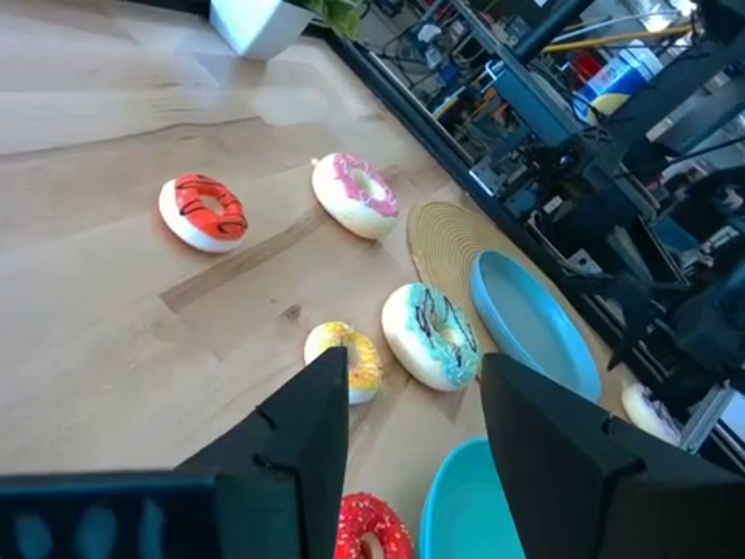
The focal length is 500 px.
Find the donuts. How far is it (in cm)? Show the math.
Location: (413, 365)
Opposite edges: (392, 293), (471, 382)
Size in pixels = √((471 − 392)² + (382 − 293)²) = 119 px
True size ≈ 8.4 cm
Distance = focal length × true size / size in pixels = 500 × 8.4 / 119 = 35.3 cm
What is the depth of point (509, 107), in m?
1.257
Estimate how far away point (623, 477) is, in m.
0.060
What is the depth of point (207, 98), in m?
0.404
